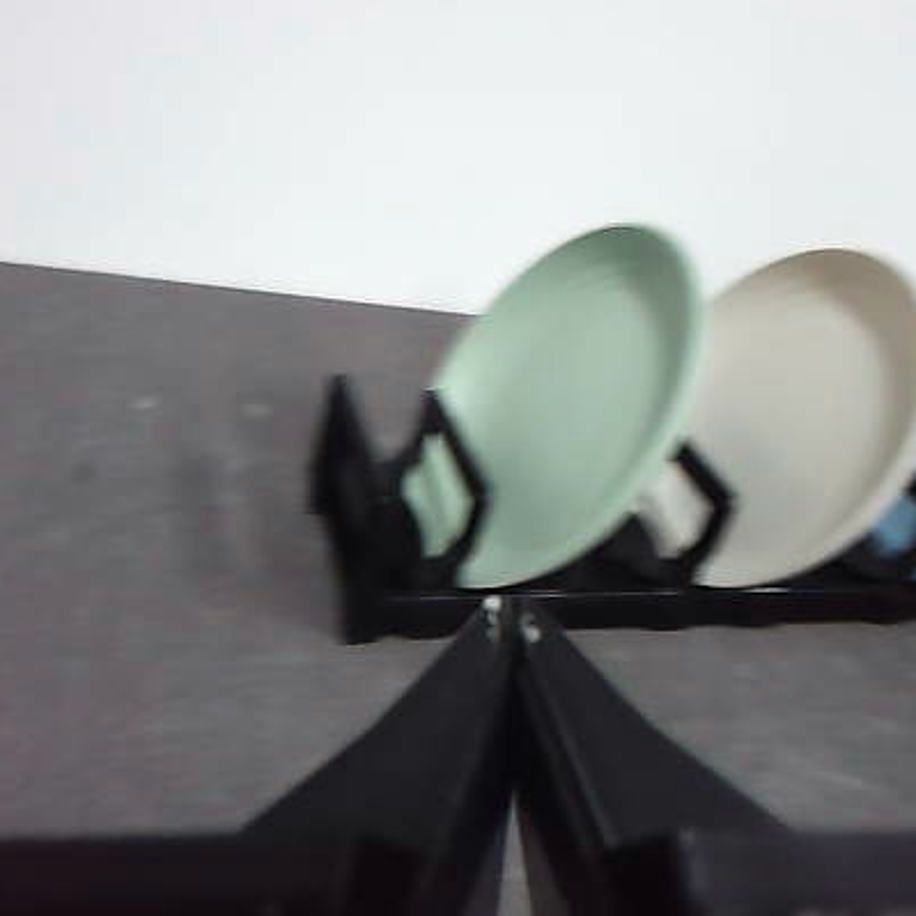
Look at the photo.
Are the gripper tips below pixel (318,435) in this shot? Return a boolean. True.
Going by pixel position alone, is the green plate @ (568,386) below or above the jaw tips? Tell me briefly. The green plate @ (568,386) appears above the jaw tips in the photo.
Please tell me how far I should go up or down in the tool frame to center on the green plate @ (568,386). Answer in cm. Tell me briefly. Move the gripper 9.7 centimetres down.
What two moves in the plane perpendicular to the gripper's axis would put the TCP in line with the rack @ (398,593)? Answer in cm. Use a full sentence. It's 5.2 centimetres left and 17.0 centimetres down in the gripper's frame.
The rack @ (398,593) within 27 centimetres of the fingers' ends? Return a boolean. false
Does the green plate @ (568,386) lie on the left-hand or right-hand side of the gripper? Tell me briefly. Right, no doubt.
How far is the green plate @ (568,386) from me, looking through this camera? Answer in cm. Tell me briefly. Somewhere near 53.3 centimetres.
